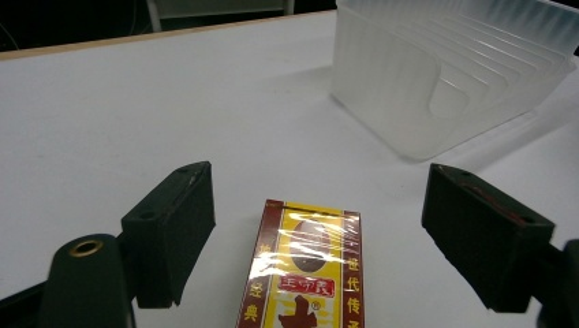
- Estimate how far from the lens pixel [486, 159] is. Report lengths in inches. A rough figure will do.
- 10 in
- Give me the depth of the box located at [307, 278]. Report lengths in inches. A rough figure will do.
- 6 in
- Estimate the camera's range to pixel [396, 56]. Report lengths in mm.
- 218 mm
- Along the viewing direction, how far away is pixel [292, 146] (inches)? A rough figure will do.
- 10 in
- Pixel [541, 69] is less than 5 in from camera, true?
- no
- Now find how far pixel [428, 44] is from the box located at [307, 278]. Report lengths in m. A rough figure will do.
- 0.31 m
